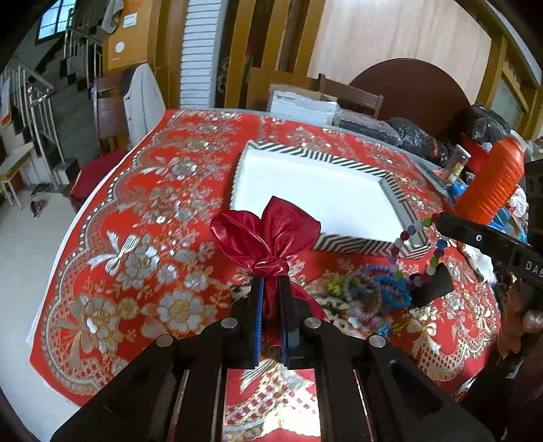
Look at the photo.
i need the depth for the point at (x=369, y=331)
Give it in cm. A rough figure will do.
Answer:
approx. 21 centimetres
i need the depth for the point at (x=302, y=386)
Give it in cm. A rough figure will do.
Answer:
approx. 16 centimetres
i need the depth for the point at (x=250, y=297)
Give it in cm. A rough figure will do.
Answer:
approx. 10 centimetres
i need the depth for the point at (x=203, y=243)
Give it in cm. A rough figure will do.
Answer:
approx. 26 centimetres
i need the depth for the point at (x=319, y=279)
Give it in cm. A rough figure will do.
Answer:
approx. 25 centimetres
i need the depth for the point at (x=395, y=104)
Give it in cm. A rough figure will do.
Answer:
approx. 100 centimetres
